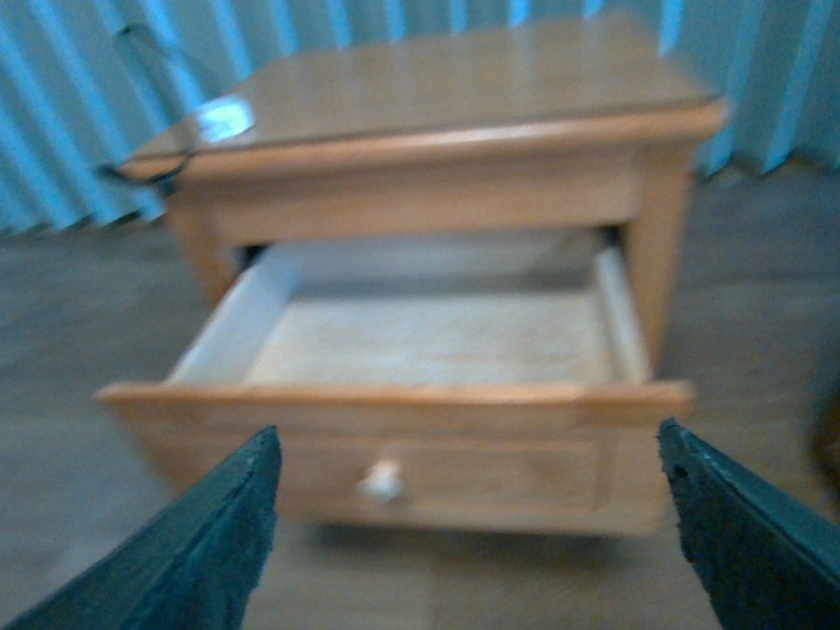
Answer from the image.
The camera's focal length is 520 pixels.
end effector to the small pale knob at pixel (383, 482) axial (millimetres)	169
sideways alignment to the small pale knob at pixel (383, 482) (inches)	1.3 to the left
